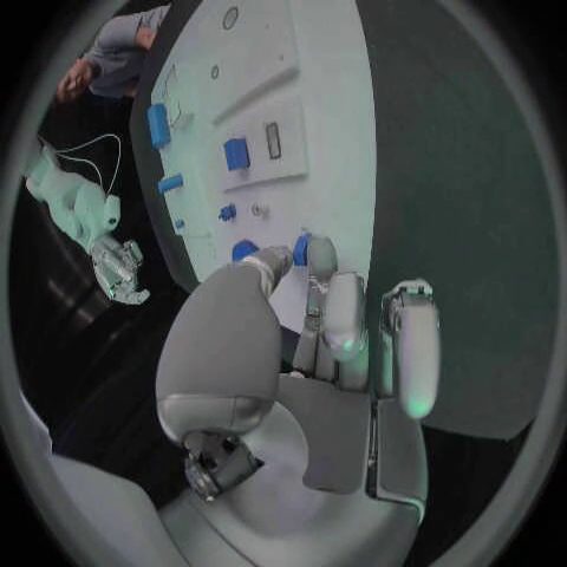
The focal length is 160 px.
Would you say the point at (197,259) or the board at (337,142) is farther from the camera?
point at (197,259)

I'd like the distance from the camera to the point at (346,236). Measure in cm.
12.7

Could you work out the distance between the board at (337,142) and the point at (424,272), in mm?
106

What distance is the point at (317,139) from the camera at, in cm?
10.1

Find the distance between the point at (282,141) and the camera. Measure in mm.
109

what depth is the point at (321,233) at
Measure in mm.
138

